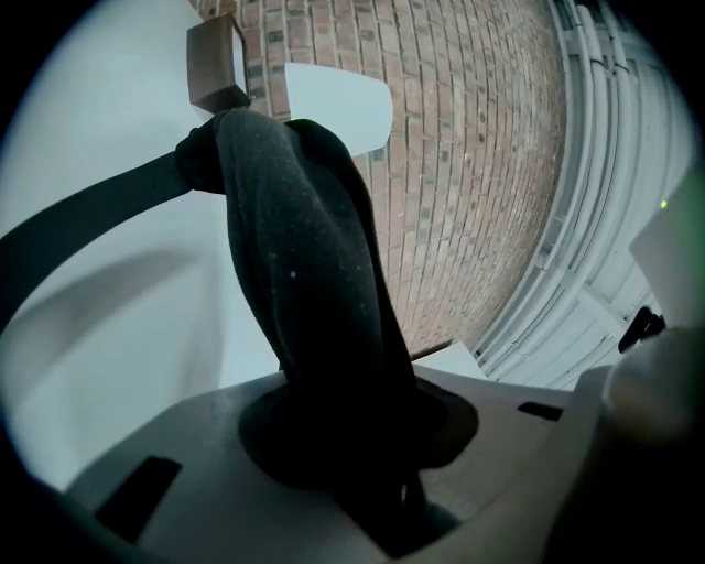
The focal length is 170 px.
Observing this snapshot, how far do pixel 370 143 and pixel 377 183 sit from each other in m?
0.199

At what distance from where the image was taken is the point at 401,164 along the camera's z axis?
433 mm

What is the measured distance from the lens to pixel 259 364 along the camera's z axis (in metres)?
0.338

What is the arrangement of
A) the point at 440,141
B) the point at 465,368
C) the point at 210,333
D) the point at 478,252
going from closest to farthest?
1. the point at 210,333
2. the point at 440,141
3. the point at 478,252
4. the point at 465,368

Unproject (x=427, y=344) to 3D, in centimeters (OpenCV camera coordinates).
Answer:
(61.0, 52.8, 125.2)

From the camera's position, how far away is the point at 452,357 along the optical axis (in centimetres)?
120.7

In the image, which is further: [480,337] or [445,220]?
[480,337]

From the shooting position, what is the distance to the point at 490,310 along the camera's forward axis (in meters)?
1.256

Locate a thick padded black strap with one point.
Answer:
(307,275)

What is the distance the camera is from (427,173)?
0.463 m

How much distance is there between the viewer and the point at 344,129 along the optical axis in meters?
0.216

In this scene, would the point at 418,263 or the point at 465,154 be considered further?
the point at 418,263

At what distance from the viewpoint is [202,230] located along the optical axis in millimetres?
232

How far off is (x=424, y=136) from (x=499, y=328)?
1985 mm

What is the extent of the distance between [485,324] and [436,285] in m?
1.195

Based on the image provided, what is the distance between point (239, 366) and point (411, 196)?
2.143 ft

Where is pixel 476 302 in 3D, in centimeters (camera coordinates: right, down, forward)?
(91.0, 16.6, 106.7)

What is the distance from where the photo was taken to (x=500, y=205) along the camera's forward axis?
60.2cm
